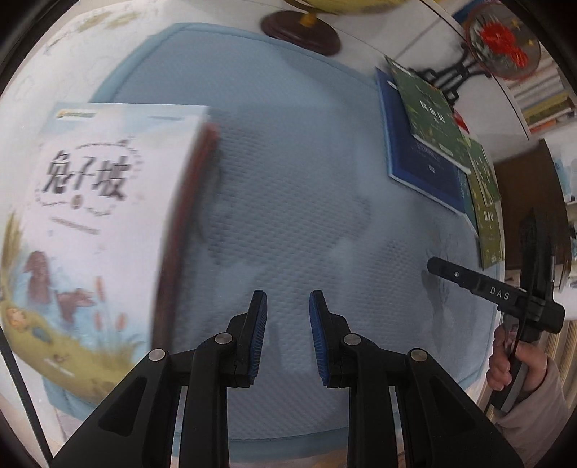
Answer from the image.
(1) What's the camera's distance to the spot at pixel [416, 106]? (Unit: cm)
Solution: It's 26.3cm away.
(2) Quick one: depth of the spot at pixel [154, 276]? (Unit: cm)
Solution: Its depth is about 11.2cm.
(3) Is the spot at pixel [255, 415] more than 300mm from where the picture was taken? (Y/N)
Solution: N
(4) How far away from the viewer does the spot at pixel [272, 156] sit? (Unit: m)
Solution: Maybe 0.181m.
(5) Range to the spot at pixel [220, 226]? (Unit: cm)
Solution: About 15.9cm from the camera.
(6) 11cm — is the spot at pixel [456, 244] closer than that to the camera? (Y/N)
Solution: N
